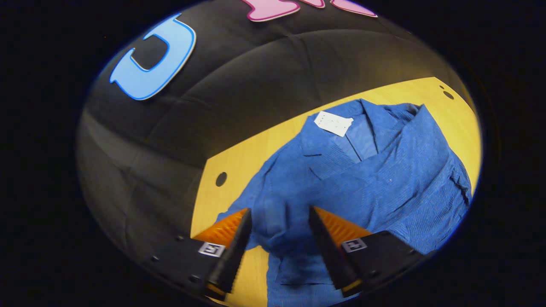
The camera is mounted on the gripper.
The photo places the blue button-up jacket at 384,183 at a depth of 15.9 cm.
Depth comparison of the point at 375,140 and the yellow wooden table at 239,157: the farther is the yellow wooden table at 239,157.
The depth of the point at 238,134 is 44.1 cm.
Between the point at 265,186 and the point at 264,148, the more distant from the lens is the point at 264,148.
